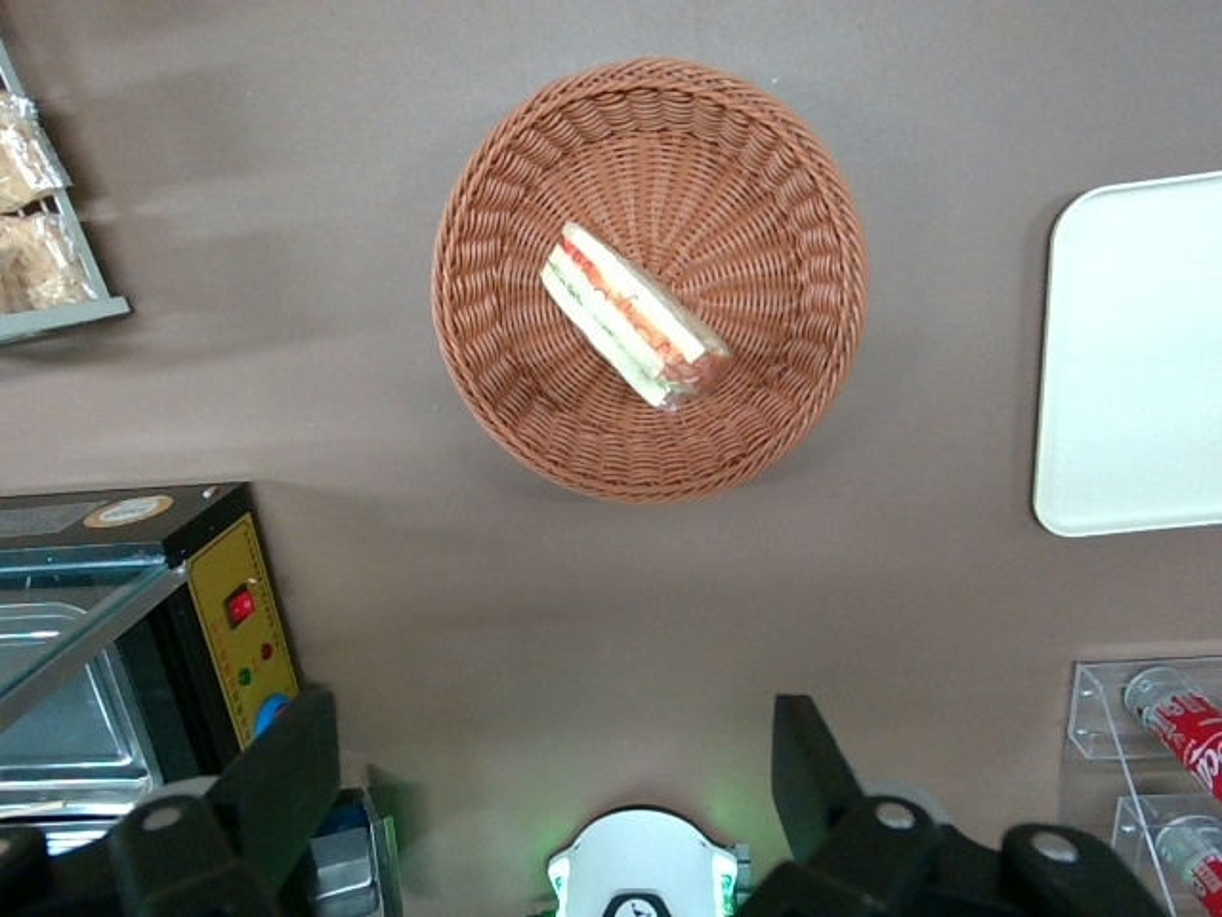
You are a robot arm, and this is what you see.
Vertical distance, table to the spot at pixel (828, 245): 4.5 centimeters
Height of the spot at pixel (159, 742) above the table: 13.5 centimeters
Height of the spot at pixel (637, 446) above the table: 2.2 centimeters
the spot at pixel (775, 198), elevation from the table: 1.7 centimeters
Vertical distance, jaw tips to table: 43.0 centimeters
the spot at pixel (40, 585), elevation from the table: 12.2 centimeters
